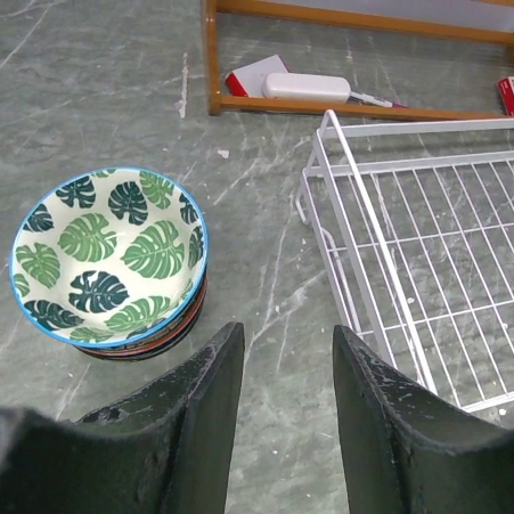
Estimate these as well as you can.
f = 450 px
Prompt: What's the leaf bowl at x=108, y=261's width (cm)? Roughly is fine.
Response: approx. 12 cm

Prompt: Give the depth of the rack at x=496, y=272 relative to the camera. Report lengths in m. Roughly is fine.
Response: approx. 0.51 m

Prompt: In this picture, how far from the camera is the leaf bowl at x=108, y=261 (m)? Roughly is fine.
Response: approx. 0.32 m

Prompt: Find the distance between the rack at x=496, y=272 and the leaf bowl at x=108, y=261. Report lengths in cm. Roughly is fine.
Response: approx. 42 cm

